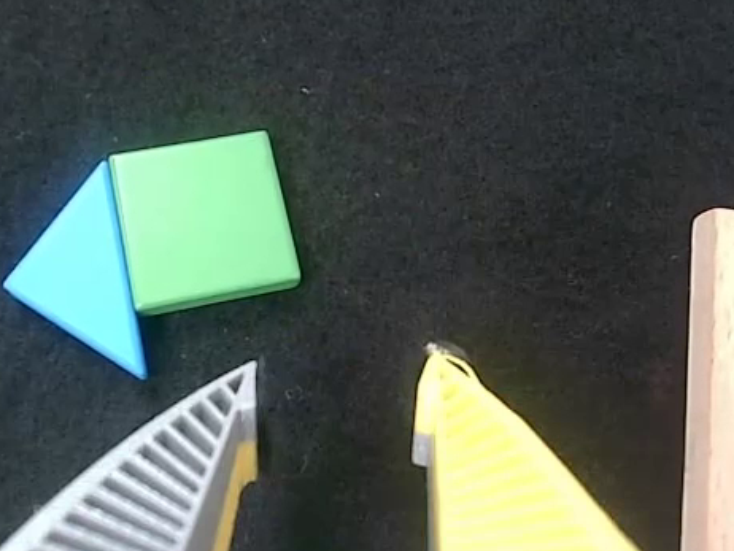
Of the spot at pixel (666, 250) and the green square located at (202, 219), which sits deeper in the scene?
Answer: Farther: the spot at pixel (666, 250)
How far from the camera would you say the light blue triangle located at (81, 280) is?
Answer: It's roughly 14.3 cm from the lens.
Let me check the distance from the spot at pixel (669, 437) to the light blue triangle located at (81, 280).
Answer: roughly 13.3 cm
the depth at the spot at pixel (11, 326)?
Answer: Around 14.6 cm.
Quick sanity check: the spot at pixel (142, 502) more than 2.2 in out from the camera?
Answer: yes
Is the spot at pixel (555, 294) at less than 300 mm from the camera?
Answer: yes
